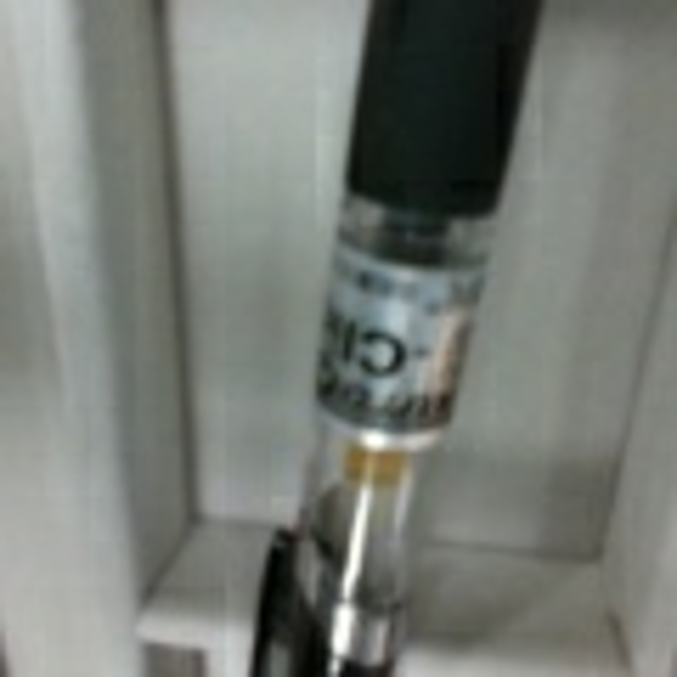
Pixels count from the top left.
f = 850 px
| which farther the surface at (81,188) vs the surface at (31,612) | the surface at (31,612) |
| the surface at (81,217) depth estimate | 2.9 inches |
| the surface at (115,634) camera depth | 3.7 inches |
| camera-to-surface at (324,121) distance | 3.3 inches |
